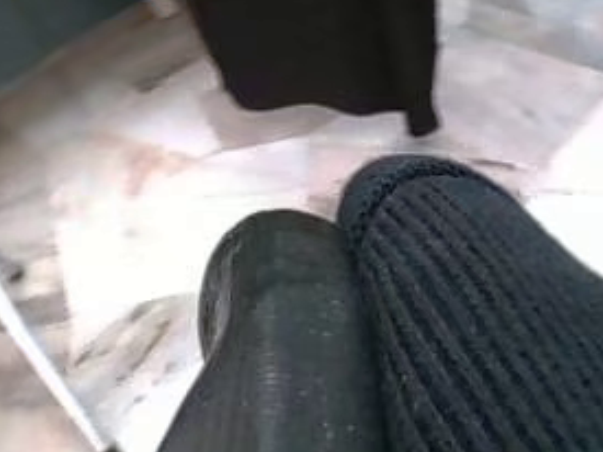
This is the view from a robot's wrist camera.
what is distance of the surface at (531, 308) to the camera 0.07 m.
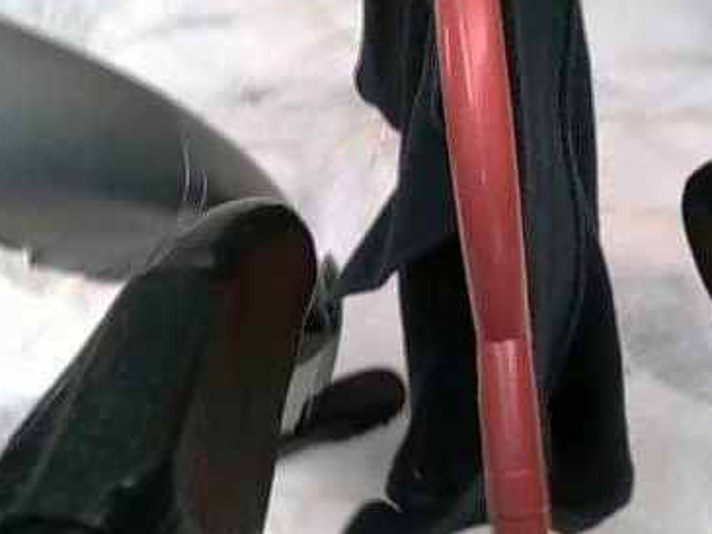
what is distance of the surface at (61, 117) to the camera 0.32 m.
